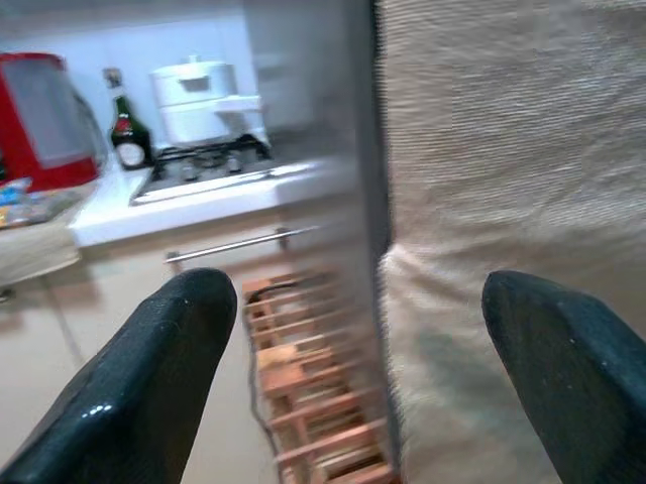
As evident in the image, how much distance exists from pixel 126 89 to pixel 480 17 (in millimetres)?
1051

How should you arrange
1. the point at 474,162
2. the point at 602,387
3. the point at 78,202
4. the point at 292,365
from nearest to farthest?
the point at 602,387
the point at 474,162
the point at 292,365
the point at 78,202

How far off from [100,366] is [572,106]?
0.201 metres

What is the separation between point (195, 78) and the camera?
2.879 feet

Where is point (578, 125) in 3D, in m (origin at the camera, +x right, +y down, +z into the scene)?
(0.113, -0.053, 0.184)

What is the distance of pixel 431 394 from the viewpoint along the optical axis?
0.237 metres

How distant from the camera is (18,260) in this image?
585 millimetres

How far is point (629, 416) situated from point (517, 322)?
0.100ft

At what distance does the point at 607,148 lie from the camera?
7.53 inches

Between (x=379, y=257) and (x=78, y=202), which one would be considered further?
(x=78, y=202)

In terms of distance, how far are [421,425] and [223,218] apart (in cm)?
52.6

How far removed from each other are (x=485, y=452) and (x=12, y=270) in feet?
2.131

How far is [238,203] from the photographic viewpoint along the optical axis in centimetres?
68.2

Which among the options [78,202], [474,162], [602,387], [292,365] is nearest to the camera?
[602,387]

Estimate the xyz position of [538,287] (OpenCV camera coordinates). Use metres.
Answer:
(0.042, 0.009, 0.082)

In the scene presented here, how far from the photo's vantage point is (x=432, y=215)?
0.630ft

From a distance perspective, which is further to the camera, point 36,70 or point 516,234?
point 36,70

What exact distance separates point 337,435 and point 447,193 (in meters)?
0.308

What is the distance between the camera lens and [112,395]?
5.7 cm

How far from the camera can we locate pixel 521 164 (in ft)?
0.610

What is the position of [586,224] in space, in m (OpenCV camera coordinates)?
(0.131, -0.009, 0.205)

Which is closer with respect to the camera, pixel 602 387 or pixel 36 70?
pixel 602 387

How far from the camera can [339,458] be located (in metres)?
0.394
